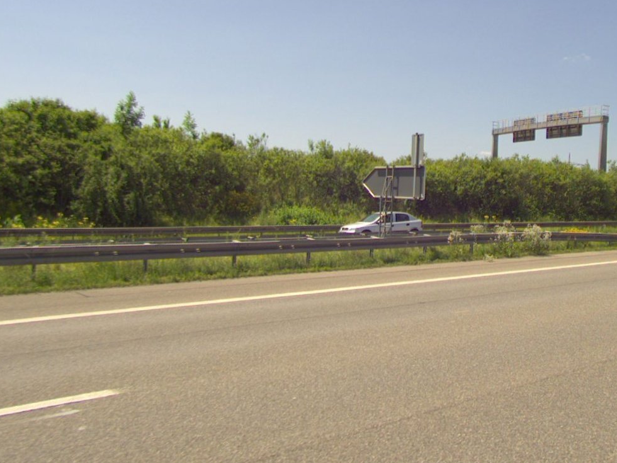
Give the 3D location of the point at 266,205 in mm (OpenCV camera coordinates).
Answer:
(-2353, -1497, 36492)

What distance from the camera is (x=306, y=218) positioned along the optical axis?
33.7 metres

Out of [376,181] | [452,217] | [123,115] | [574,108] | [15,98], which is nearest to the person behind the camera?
[376,181]

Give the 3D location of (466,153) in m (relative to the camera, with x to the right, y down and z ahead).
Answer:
(11.65, -5.51, 44.72)

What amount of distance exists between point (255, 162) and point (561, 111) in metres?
41.7

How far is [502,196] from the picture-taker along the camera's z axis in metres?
40.8

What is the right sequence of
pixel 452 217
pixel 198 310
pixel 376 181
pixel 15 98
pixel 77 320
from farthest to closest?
pixel 452 217, pixel 15 98, pixel 376 181, pixel 198 310, pixel 77 320

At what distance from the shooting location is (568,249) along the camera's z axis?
20.2 meters

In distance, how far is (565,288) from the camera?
36.2 ft

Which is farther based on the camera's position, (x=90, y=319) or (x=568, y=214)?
(x=568, y=214)

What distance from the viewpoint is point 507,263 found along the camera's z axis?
1613 centimetres

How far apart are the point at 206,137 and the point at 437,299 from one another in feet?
94.7

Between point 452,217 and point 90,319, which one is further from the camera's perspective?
point 452,217

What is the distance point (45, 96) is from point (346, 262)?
949 inches

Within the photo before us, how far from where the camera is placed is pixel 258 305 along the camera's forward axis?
9.64m

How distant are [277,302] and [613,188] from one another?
1709 inches

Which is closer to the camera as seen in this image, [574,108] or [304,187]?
[304,187]

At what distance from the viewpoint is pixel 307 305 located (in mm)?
9449

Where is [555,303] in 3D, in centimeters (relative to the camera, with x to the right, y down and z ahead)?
(386, 109, 943)

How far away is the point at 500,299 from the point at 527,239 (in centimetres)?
1010

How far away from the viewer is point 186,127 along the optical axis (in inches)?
1463

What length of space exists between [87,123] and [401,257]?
76.6 feet

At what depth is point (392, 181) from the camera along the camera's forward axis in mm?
19224
